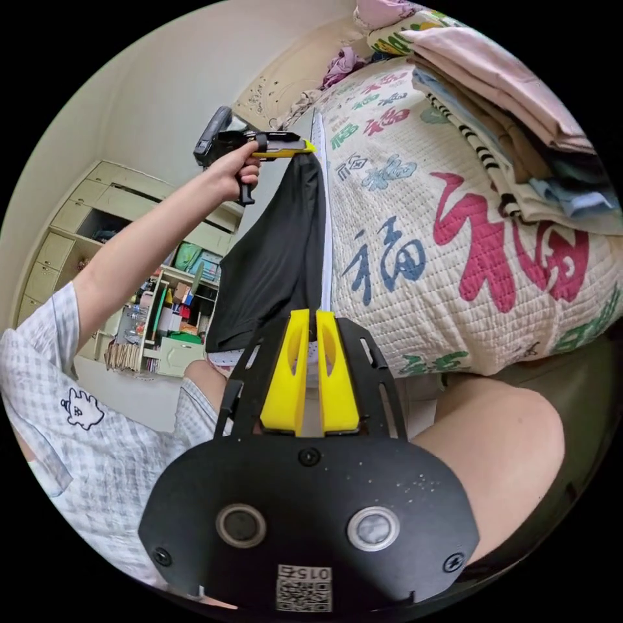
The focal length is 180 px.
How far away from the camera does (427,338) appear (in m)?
0.194

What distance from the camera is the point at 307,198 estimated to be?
0.335 meters

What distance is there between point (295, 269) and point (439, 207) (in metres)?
0.238

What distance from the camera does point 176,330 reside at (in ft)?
6.883

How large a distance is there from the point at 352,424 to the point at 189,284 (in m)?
2.791

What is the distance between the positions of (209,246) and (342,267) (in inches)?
113.40

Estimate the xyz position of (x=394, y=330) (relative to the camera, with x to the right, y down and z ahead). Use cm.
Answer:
(9.8, 1.5, 21.0)

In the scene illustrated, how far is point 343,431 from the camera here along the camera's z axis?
0.059 meters

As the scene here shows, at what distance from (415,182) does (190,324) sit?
9.666ft

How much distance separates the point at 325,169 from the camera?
0.370 m

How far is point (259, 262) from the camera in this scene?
42.4 cm

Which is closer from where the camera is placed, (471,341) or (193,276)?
(471,341)

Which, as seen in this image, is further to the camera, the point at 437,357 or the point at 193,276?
the point at 193,276

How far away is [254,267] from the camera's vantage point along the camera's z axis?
1.448 ft

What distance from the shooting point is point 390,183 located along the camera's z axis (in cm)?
22.9

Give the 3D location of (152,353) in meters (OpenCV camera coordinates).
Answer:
(-1.937, 0.422, 1.671)

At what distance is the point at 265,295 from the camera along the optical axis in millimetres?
368

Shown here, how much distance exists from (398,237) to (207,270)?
2849 mm

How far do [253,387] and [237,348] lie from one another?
411mm

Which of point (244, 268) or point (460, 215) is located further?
point (244, 268)

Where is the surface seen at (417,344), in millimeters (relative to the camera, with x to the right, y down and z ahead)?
(128, 33, 205)

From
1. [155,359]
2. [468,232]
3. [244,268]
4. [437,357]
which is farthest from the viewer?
[155,359]

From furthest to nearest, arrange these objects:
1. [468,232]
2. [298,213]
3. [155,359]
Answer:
[155,359] → [298,213] → [468,232]
